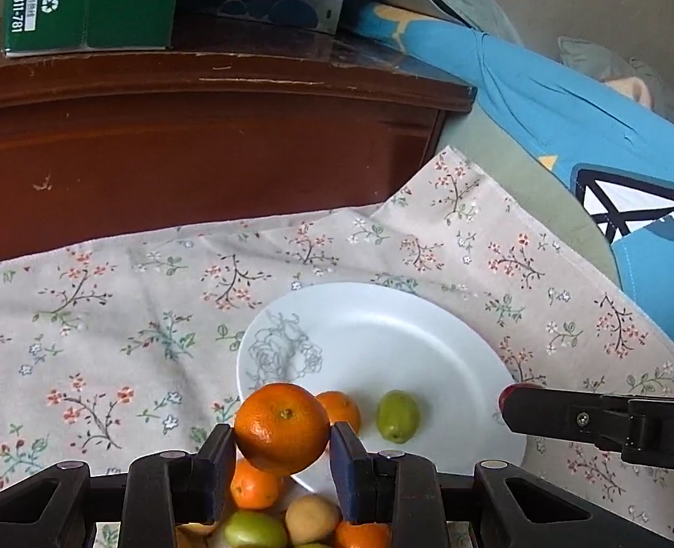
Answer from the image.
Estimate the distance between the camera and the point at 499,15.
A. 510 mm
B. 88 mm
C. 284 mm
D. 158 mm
A
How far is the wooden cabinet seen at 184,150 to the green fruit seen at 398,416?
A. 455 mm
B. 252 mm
B
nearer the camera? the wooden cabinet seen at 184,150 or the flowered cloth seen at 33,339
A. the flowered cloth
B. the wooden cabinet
A
